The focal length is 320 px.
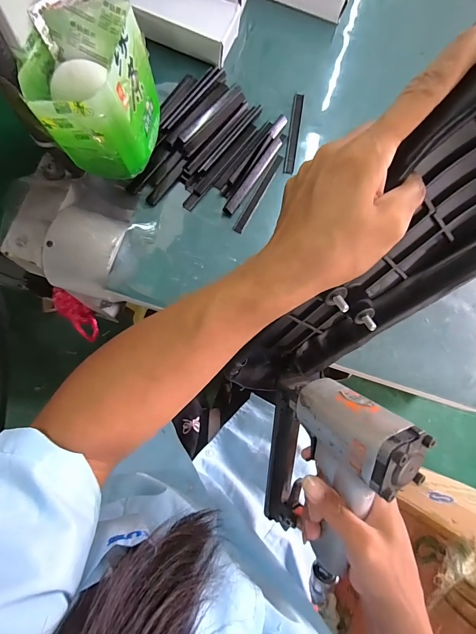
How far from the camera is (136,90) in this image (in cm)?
27.1

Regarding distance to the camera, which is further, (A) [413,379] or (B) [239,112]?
(B) [239,112]

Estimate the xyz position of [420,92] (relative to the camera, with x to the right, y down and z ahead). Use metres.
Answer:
(0.086, -0.107, 0.158)

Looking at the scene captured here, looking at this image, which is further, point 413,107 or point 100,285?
point 100,285

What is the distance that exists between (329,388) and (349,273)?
11.4 centimetres

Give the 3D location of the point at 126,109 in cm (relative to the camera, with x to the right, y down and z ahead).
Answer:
(-8.9, -16.3, 25.6)

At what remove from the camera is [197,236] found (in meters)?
0.355

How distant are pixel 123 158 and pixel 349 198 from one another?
21.4 cm

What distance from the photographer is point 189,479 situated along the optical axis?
0.386 meters

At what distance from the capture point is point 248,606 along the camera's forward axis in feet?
0.681

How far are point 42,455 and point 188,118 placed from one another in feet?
1.214

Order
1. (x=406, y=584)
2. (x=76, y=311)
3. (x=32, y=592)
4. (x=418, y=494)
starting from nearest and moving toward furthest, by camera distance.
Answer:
(x=32, y=592) → (x=406, y=584) → (x=76, y=311) → (x=418, y=494)

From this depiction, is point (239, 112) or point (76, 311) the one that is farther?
point (76, 311)

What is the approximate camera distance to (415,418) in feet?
3.676

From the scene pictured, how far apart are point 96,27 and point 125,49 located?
29 mm

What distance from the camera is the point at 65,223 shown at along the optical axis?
1.113 feet

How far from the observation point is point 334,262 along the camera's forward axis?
17.3 cm

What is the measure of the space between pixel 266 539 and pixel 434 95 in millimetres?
420

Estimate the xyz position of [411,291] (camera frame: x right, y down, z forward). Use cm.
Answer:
(15.1, -2.2, 28.5)

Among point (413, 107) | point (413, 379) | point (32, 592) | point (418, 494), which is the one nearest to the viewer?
point (32, 592)

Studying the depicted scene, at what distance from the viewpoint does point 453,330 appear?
1.196 ft

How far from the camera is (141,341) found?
0.210 m

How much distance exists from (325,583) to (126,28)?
1.631 feet
